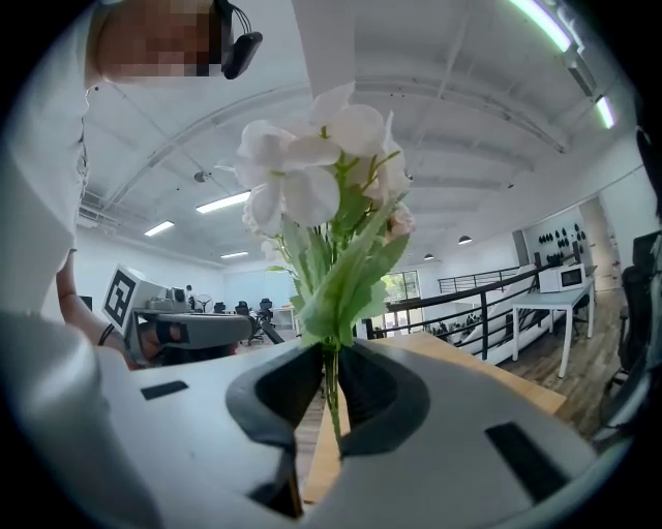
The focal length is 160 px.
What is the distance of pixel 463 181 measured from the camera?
3422mm

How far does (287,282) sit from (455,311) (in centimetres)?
909.7

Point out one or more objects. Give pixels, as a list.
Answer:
- thin green stems [329, 387]

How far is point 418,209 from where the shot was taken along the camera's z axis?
493.8 cm

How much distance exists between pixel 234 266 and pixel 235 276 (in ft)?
1.695

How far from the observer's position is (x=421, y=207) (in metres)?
4.823

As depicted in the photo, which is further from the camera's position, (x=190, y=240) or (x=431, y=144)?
(x=190, y=240)

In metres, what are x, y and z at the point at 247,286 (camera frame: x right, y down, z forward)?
(-3.549, 1.030, 6.204)

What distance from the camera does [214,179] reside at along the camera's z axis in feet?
8.574

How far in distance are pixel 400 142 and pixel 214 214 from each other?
5020 millimetres

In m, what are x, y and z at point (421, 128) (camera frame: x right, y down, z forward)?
(1.551, -2.292, 1.940)

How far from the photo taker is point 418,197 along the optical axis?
4.259 meters

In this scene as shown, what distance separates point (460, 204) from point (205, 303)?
34.442 ft

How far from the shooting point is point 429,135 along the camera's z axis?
2.078 meters

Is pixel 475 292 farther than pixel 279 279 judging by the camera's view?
No

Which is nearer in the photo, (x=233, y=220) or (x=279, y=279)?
(x=233, y=220)

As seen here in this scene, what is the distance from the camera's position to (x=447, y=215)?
5255 mm

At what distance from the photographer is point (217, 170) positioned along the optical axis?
2.428m
